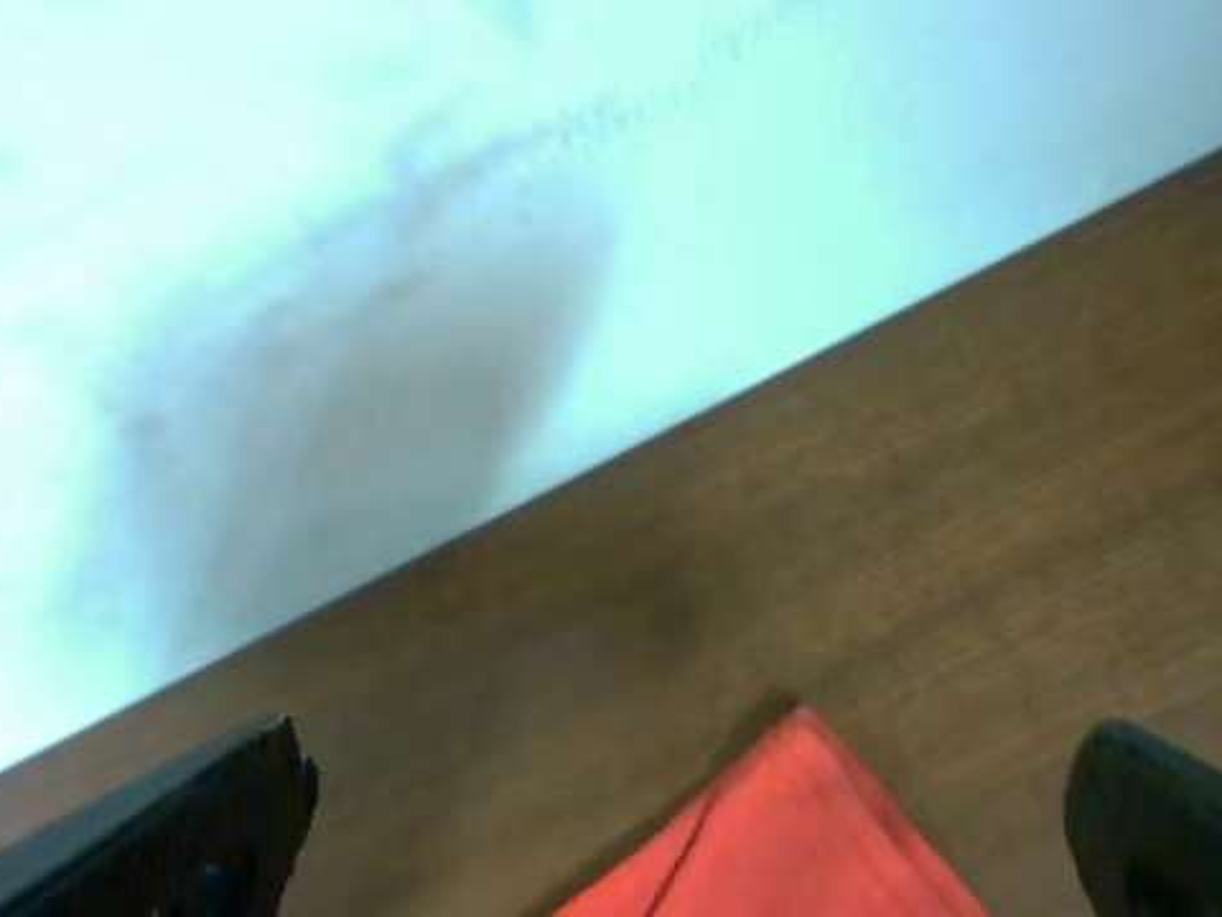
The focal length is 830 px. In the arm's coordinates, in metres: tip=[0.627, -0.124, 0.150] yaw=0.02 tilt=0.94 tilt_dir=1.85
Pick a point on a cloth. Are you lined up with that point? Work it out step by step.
Cloth: pixel (793, 841)
Going straight down, the gripper lands at: (870, 824)
Error right in the picture ~ -0.021 m
Error up in the picture ~ -0.004 m
Picture right, in the arm's axes = (cos(yaw), sin(yaw)) = (cos(0.02), sin(0.02)) = (1.000, 0.020)
Picture up, in the arm's axes = (-sin(yaw), cos(yaw)) = (-0.020, 1.000)
Move = error right * picture right + error up * picture up = -0.021 * (1.000, 0.020) + (-0.004) * (-0.020, 1.000) = (-0.021, -0.004) m
Target = tip + move = (0.627, -0.124) + (-0.021, -0.004) = (0.606, -0.128) m
Length of the move = sqrt((-0.021)**2 + (-0.004)**2) = 0.021 m
Lined up (within 0.02 m)? 0.021 >= 0.02, so no
